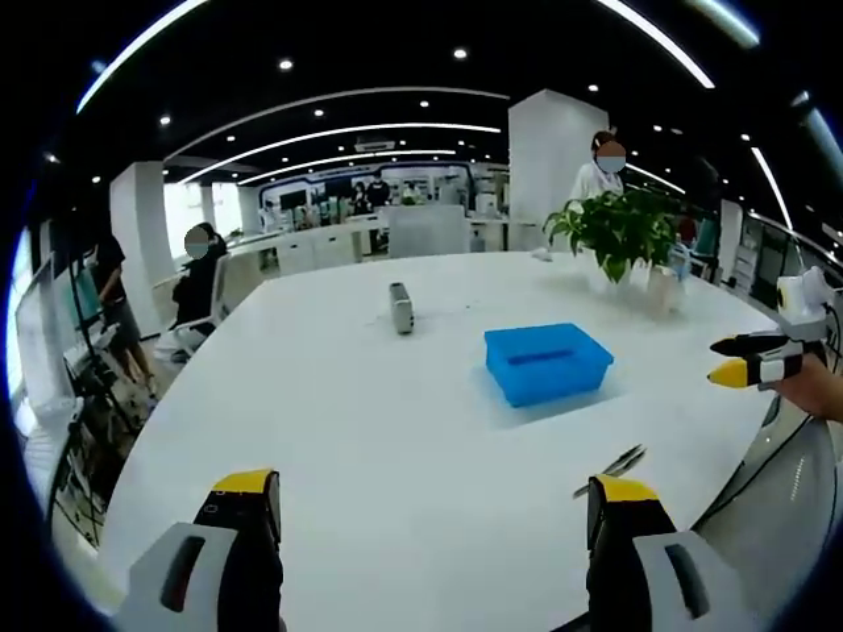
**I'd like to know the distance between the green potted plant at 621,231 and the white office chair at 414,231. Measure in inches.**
about 48.4 inches

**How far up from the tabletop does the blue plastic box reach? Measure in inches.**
about 2.2 inches

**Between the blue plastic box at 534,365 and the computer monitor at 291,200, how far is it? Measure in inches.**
about 209.8 inches

